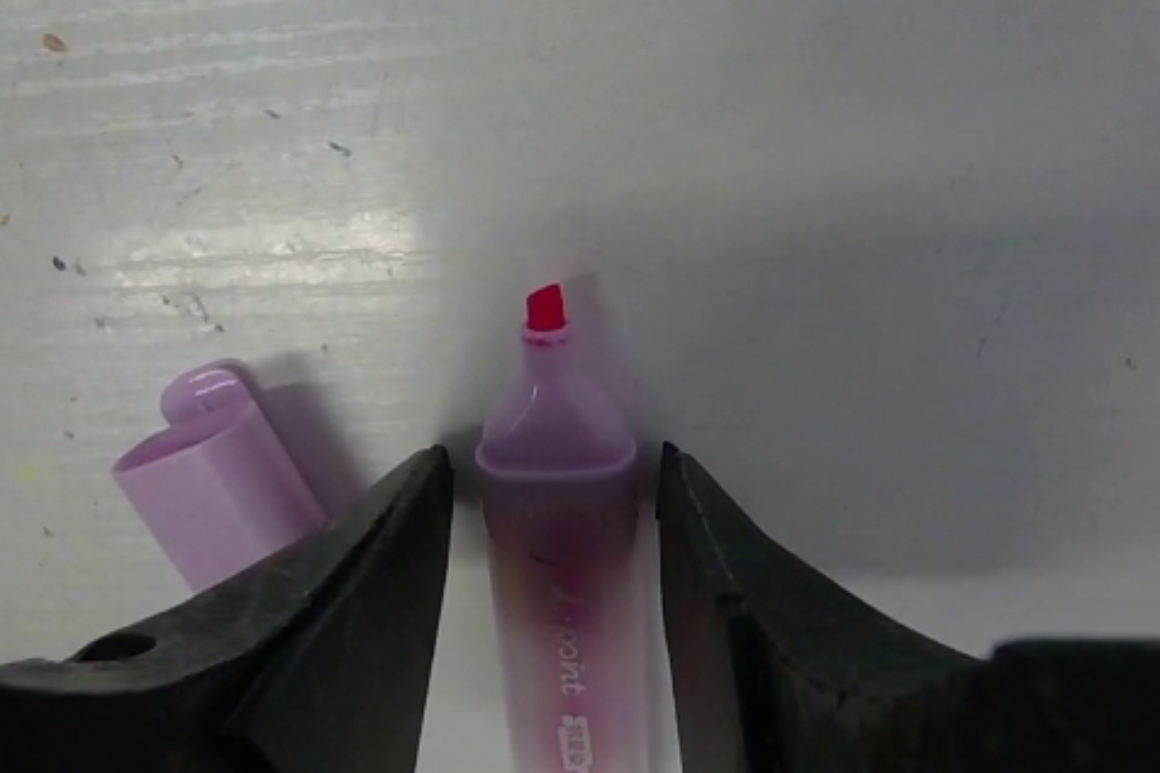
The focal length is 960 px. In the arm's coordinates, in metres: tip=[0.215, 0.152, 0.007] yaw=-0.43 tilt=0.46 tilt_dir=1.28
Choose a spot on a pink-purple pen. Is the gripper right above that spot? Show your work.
Pink-purple pen: at (561, 610)
Where the gripper would land: (550, 477)
Offset right in the picture ≈ 0.002 m
Offset up in the picture ≈ -0.018 m
Picture right, in the arm's axes = (cos(yaw), sin(yaw)) = (cos(-0.43), sin(-0.43)) = (0.909, -0.417)
Picture up, in the arm's axes = (-sin(yaw), cos(yaw)) = (0.417, 0.909)
Move = offset right · picture right + offset up · picture up = 0.002 · (0.909, -0.417) + (-0.018) · (0.417, 0.909) = (-0.006, -0.017) m
Goal = tip + move = (0.215, 0.152) + (-0.006, -0.017) = (0.209, 0.135) m
Length of the move = √((-0.006)² + (-0.017)²) = 0.018 m
Lined up (within 0.02 m)? 0.018 < 0.02, so yes
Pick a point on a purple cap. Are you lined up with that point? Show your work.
Purple cap: at (220, 474)
Where the gripper would land: (550, 477)
Offset right in the picture ≈ -0.045 m
Offset up in the picture ≈ 0.008 m
Picture right, in the arm's axes = (cos(yaw), sin(yaw)) = (cos(-0.43), sin(-0.43)) = (0.909, -0.417)
Picture up, in the arm's axes = (-sin(yaw), cos(yaw)) = (0.417, 0.909)
Move = offset right · picture right + offset up · picture up = -0.045 · (0.909, -0.417) + 0.008 · (0.417, 0.909) = (-0.038, 0.026) m
Goal = tip + move = (0.215, 0.152) + (-0.038, 0.026) = (0.177, 0.178) m
Length of the move = √((-0.038)² + 0.026²) = 0.046 m
Lined up (within 0.02 m)? 0.046 ≥ 0.02, so no
